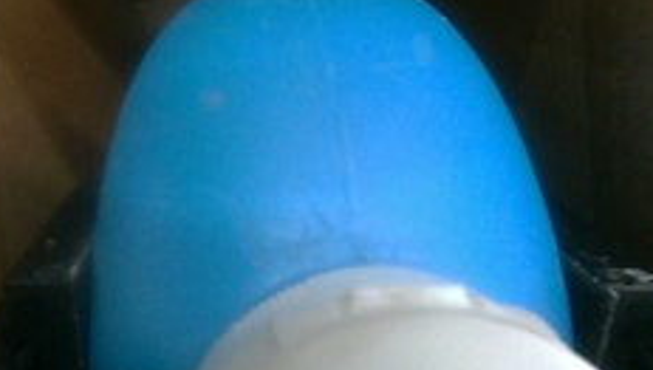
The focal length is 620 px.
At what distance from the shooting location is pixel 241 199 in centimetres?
7.4

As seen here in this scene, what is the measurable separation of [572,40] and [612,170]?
30 millimetres

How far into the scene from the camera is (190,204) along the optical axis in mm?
75

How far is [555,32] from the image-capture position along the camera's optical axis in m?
0.11

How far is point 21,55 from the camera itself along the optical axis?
0.10 meters

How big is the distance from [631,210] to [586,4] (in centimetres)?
3.4

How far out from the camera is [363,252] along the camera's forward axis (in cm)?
7.2

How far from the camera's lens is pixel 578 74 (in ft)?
0.34

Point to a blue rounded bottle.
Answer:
[329,185]

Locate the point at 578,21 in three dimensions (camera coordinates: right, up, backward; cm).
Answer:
(3.9, 2.6, -10.2)

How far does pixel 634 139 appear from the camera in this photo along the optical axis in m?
0.08

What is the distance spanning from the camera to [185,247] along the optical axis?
7.4cm

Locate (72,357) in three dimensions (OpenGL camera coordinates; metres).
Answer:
(-0.033, -0.022, -0.074)
